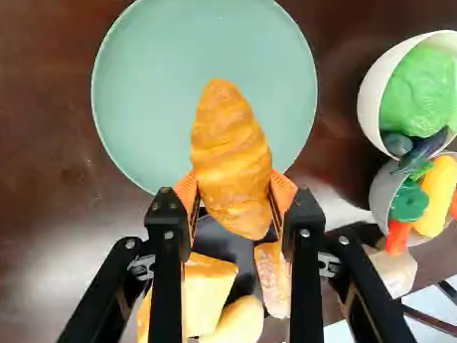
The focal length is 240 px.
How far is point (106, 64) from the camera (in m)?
0.227
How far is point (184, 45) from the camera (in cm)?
25.0
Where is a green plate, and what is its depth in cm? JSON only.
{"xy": [194, 31], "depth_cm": 24.8}
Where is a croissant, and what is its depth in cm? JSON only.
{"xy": [229, 147], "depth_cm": 16.7}
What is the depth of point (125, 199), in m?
0.292
